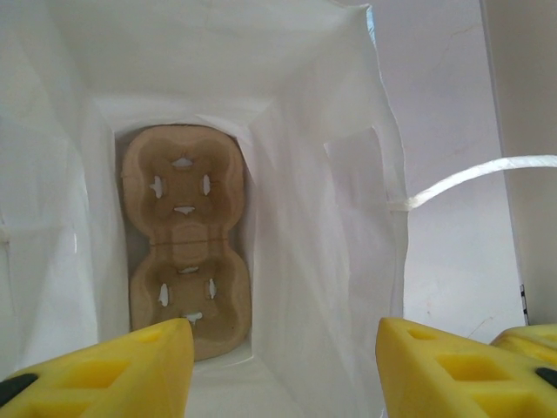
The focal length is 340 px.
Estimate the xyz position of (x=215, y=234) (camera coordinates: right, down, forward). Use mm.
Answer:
(-61, 25, 327)

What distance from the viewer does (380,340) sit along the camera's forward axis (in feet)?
0.297

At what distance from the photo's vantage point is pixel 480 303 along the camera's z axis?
1.640 feet

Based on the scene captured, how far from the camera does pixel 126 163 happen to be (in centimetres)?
29.4

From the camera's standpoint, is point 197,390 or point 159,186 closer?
point 197,390

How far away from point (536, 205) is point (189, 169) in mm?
546

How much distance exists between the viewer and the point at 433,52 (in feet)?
1.567

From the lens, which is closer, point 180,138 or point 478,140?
point 180,138

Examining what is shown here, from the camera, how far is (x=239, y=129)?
0.298 meters

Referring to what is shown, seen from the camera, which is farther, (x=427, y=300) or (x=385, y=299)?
(x=427, y=300)

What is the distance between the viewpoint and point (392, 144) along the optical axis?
13.1cm

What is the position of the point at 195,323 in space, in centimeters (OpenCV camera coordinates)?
(-8.3, 11.4, 34.0)

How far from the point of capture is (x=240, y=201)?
330 mm

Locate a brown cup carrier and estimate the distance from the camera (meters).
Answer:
(183, 239), 0.311 meters

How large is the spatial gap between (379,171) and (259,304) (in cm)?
21.1

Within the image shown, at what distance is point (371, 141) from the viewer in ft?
0.447

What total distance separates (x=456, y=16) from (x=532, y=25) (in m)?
0.124

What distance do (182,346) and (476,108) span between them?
1.825 ft
